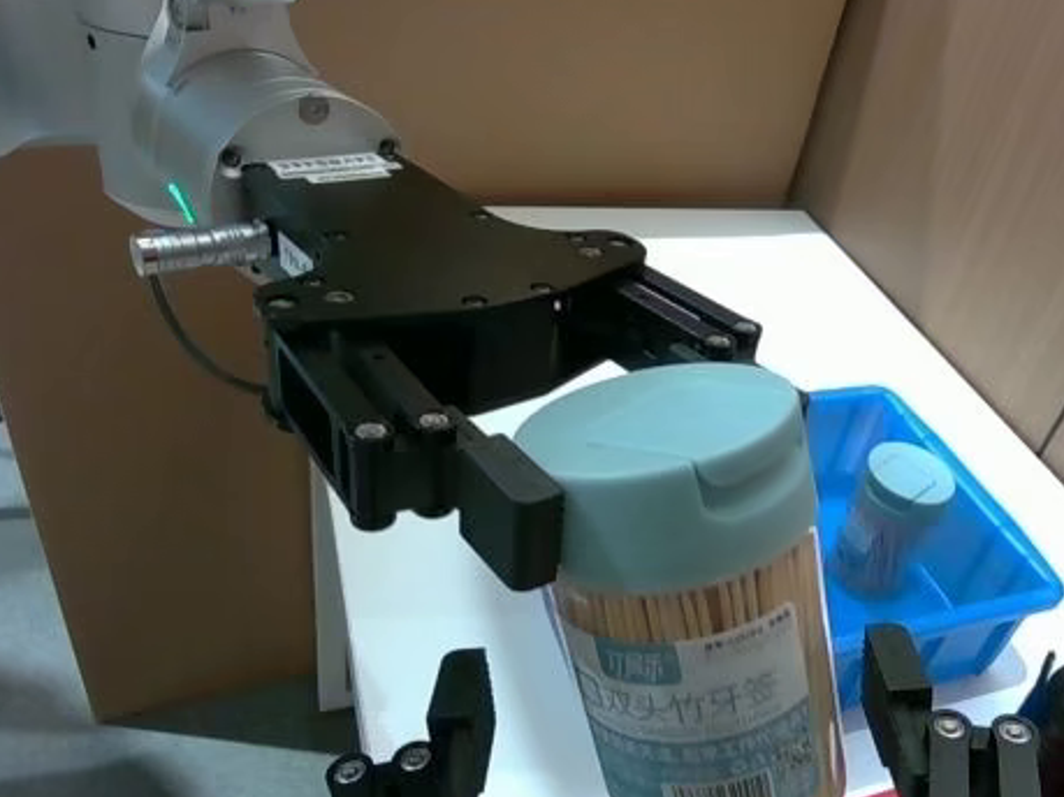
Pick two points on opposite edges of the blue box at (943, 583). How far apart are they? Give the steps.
Physical size ≈ 14.8 cm
Edges: (923, 425), (955, 678)
Size in pixels = √((955 - 923)² + (678 - 425)²) = 255 px
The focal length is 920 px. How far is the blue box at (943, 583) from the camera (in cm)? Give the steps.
Depth = focal length · physical size / size in pixels = 920 · 14.8 / 255 = 53.4 cm
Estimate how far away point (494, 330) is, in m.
0.184
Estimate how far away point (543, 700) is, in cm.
43.3
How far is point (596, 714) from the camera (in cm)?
15.7
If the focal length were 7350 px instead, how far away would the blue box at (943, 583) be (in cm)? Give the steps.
Depth = focal length · physical size / size in pixels = 7350 · 14.8 / 255 = 426.6 cm
